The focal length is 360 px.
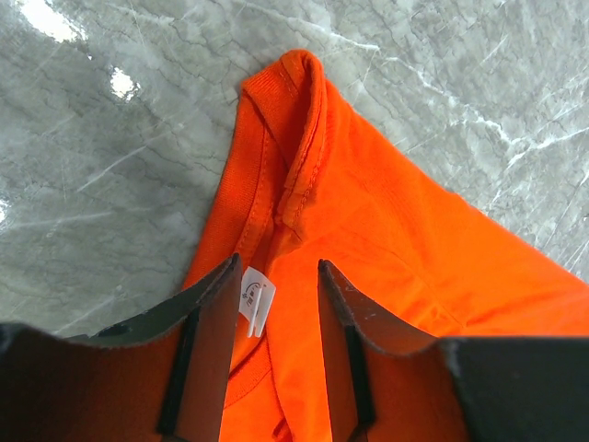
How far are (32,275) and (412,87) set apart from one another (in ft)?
0.697

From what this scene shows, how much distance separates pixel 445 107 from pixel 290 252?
0.139 metres

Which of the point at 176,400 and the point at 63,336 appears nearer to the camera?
the point at 176,400

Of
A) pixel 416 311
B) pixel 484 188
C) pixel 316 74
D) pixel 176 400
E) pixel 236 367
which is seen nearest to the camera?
pixel 176 400

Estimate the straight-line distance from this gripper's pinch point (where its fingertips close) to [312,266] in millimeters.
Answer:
58

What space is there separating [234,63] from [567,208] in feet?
1.241

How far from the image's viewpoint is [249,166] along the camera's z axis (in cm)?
16.8

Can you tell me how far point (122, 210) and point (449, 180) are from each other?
21.2cm

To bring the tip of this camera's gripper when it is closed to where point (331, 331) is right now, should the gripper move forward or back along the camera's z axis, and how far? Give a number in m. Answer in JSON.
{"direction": "back", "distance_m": 0.056}

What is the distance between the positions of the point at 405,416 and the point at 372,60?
18.5 centimetres

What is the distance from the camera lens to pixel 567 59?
0.280 meters

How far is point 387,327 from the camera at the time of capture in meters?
0.080

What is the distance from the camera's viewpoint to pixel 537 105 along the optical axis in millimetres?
280

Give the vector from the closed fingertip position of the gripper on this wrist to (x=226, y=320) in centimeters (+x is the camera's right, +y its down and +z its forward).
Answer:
(-1.6, 1.4, -3.3)

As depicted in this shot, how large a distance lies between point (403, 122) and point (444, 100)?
3.6 cm

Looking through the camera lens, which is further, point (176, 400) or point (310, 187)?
point (310, 187)

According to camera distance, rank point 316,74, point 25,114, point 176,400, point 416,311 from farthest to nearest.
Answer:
1. point 416,311
2. point 316,74
3. point 25,114
4. point 176,400

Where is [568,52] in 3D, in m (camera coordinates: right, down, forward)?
(0.214, -0.133, 0.278)

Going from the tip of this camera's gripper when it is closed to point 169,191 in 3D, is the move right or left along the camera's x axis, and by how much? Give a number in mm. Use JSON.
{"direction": "left", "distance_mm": 49}

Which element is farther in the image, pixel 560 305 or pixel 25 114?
pixel 560 305

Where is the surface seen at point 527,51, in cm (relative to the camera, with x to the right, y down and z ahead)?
(16.6, -12.2, 25.2)

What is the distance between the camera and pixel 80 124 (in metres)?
0.135

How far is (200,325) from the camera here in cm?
8.5

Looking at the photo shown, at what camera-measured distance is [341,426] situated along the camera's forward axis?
0.080 meters

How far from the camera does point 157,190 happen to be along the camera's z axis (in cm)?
15.7

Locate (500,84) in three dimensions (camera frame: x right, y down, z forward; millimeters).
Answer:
(144, -97, 249)

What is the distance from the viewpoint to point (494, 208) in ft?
0.978
